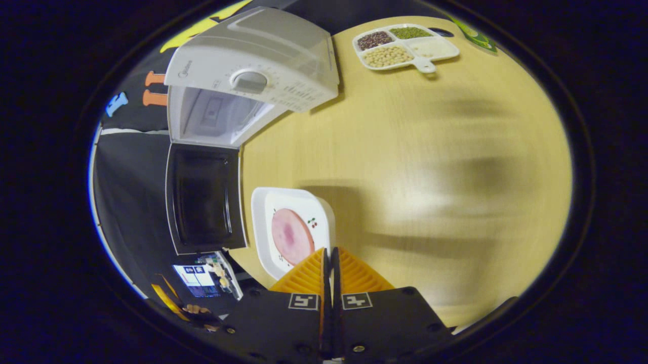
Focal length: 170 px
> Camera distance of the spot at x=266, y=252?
0.253m
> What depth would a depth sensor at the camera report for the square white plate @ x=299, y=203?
0.198m
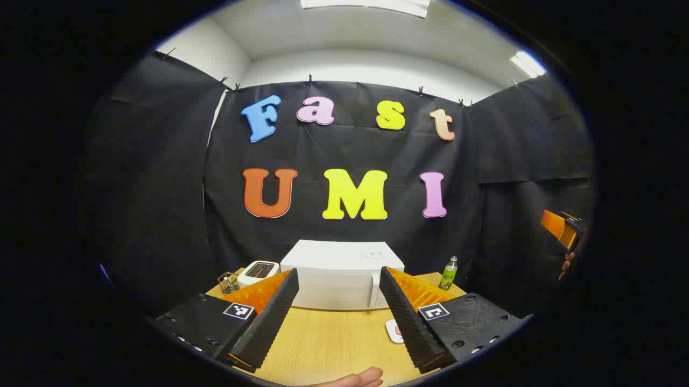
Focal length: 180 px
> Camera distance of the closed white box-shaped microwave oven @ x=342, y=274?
0.472m
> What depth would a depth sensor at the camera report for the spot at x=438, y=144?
0.928m
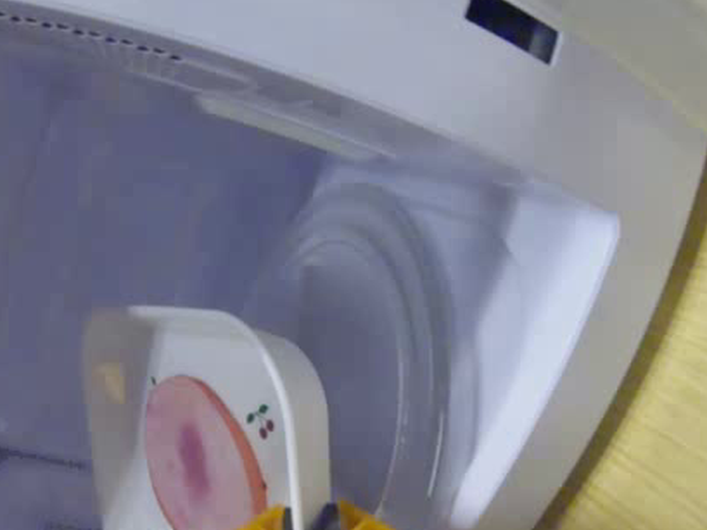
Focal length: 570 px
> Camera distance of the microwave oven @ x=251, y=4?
0.085m
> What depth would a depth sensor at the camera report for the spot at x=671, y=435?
0.141m
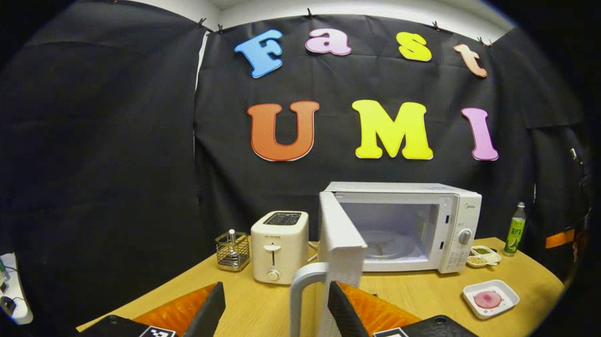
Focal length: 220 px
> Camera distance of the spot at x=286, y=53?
0.916m
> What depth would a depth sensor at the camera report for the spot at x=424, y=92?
0.805m
